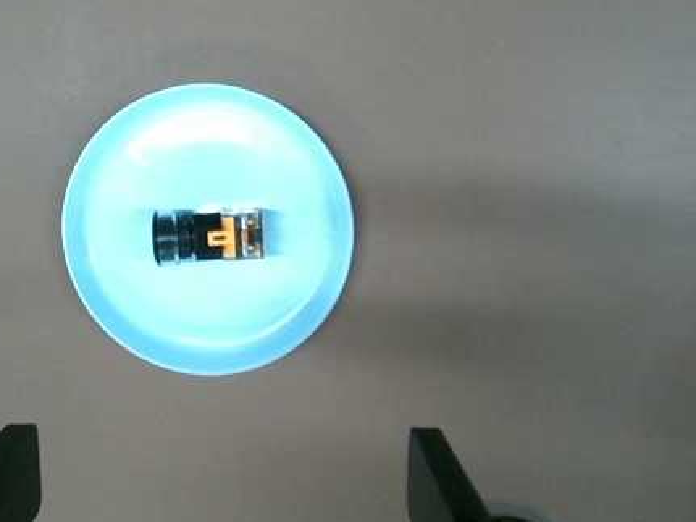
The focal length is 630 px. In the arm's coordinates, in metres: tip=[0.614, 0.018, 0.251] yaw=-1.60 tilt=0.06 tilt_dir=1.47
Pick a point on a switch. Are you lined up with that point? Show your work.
Switch: at (210, 238)
Going straight down, the gripper lands at: (272, 289)
Error right in the picture ≈ -0.034 m
Error up in the picture ≈ 0.037 m
Picture right, in the arm's axes = (cos(yaw), sin(yaw)) = (cos(-1.60), sin(-1.60)) = (-0.029, -1.000)
Picture up, in the arm's axes = (-sin(yaw), cos(yaw)) = (1.000, -0.029)
Move = error right · picture right + error up · picture up = -0.034 · (-0.029, -1.000) + 0.037 · (1.000, -0.029) = (0.038, 0.033) m
New position = tip + move = (0.614, 0.018) + (0.038, 0.033) = (0.652, 0.051) m
Distance to move = √(0.038² + 0.033²) = 0.050 m
Lined up (within 0.02 m)? 0.050 ≥ 0.02, so no
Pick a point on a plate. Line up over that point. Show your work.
Plate: at (110, 301)
Going straight down, the gripper lands at: (272, 289)
Error right in the picture ≈ -0.107 m
Error up in the picture ≈ -0.007 m
Picture right, in the arm's axes = (cos(yaw), sin(yaw)) = (cos(-1.60), sin(-1.60)) = (-0.029, -1.000)
Picture up, in the arm's axes = (-sin(yaw), cos(yaw)) = (1.000, -0.029)
Move = error right · picture right + error up · picture up = -0.107 · (-0.029, -1.000) + (-0.007) · (1.000, -0.029) = (-0.004, 0.107) m
New position = tip + move = (0.614, 0.018) + (-0.004, 0.107) = (0.610, 0.125) m
Distance to move = √((-0.004)² + 0.107²) = 0.107 m
Lined up before moving (within 0.02 m)? 0.107 ≥ 0.02, so no
